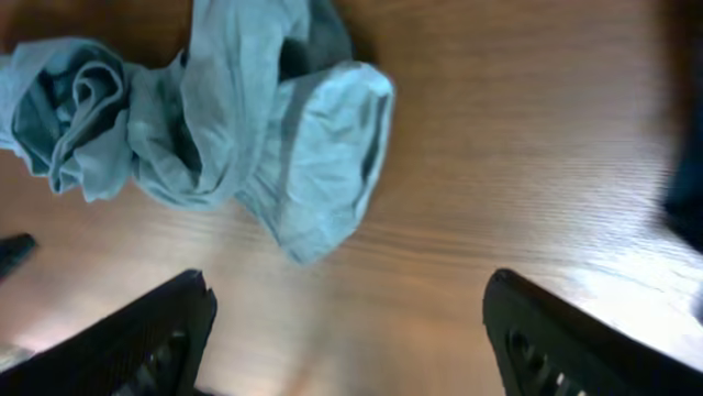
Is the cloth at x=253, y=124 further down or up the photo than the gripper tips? up
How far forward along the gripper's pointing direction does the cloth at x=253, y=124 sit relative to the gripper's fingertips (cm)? 13.8 cm
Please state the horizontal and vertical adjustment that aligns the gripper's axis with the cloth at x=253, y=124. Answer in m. left 0.057 m, then up 0.022 m
